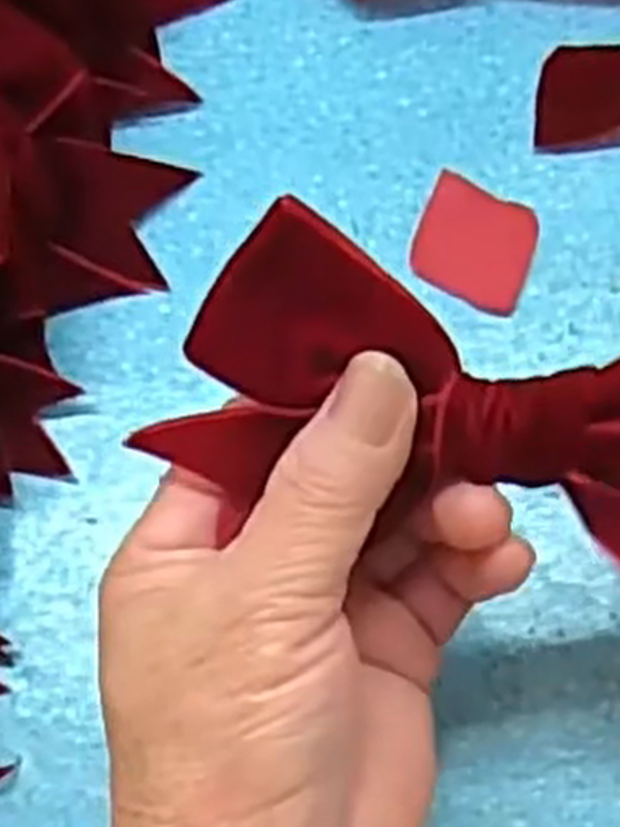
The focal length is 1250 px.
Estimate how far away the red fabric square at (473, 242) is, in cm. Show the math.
Opposite edges: (420, 218), (529, 271)
Actual span ≈ 3.5 cm
Span in pixels = √((529 − 420)² + (271 − 218)²) = 121 px
Depth = focal length × actual span ÷ span in pixels = 1250 × 3.5 ÷ 121 = 36.2 cm
